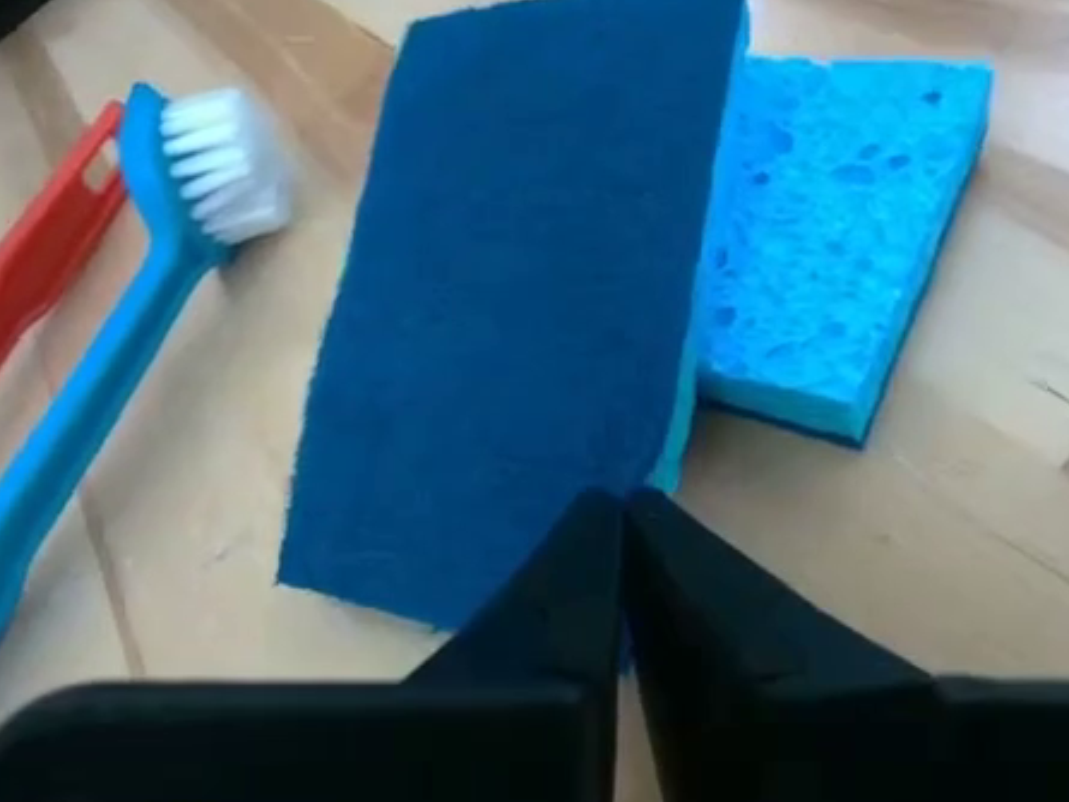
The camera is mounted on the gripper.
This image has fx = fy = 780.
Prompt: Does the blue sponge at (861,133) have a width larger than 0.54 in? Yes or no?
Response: yes

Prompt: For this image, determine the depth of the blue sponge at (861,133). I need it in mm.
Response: Around 119 mm.

